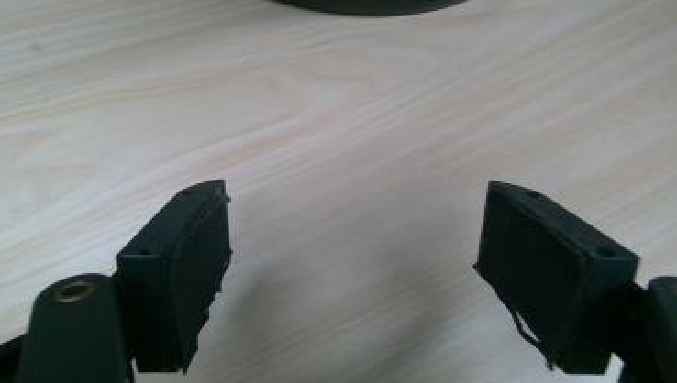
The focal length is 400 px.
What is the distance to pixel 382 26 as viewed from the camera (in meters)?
0.18

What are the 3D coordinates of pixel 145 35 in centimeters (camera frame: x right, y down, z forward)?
(-8.2, -6.6, 16.4)

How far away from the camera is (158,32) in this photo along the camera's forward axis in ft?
0.54

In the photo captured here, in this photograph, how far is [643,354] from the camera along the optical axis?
2.51 inches

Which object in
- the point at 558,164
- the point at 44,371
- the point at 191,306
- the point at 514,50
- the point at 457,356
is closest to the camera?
the point at 44,371

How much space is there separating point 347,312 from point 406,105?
83mm

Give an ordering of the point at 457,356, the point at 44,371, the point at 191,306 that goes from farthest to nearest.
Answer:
the point at 457,356, the point at 191,306, the point at 44,371

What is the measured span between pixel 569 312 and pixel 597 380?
52 millimetres

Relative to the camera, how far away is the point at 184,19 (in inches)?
6.70

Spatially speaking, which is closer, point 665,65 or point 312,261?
point 312,261

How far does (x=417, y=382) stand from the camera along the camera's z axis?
11.0 cm

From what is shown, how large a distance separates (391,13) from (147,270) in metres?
0.15

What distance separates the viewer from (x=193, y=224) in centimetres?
7.5

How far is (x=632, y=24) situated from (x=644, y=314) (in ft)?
0.59

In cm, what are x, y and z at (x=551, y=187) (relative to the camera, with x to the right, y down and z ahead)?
(7.4, -0.1, 14.2)

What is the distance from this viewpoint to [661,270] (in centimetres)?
13.0

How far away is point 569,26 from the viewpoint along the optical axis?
7.26 inches

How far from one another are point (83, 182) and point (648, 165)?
0.658ft

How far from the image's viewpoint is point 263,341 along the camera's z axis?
0.367 ft

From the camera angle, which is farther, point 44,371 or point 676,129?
point 676,129

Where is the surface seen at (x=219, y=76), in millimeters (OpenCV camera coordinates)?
(-48, -46, 156)

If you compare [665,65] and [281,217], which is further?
[665,65]
